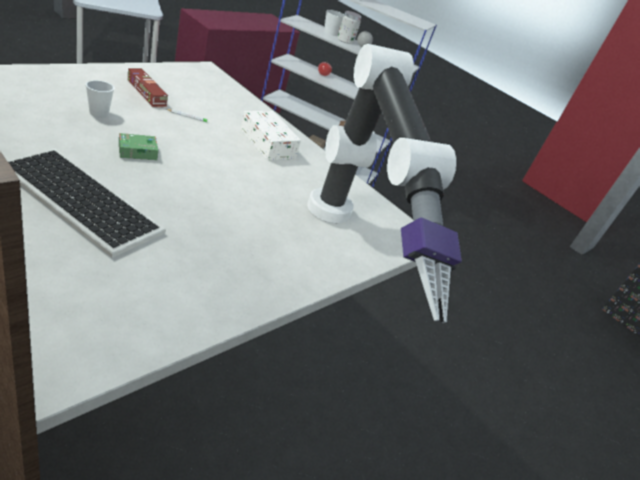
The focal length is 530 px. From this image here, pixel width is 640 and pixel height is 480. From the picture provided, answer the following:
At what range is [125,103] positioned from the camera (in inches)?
58.02

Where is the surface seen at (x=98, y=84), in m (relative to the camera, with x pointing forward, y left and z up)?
(1.372, 0.578, 0.406)

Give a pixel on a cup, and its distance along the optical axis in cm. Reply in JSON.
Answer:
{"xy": [99, 97], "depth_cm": 133.3}

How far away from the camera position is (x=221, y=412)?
1.568 m

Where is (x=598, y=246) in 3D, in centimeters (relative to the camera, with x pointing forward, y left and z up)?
(313.5, -166.2, -3.9)

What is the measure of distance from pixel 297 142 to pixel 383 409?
0.922 m

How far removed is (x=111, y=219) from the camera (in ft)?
3.422

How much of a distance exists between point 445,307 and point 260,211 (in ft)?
1.810

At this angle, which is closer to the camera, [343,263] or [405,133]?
[405,133]

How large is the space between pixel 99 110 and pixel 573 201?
2.994 metres

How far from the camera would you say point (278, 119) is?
152.4 cm

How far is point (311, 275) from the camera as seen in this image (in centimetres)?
110.4

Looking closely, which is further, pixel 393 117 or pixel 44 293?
pixel 393 117

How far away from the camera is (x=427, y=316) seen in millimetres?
2184

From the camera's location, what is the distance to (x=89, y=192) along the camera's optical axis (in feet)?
3.579

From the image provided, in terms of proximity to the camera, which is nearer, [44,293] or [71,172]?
[44,293]

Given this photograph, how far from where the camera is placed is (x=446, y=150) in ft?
3.086

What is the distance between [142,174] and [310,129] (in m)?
2.195
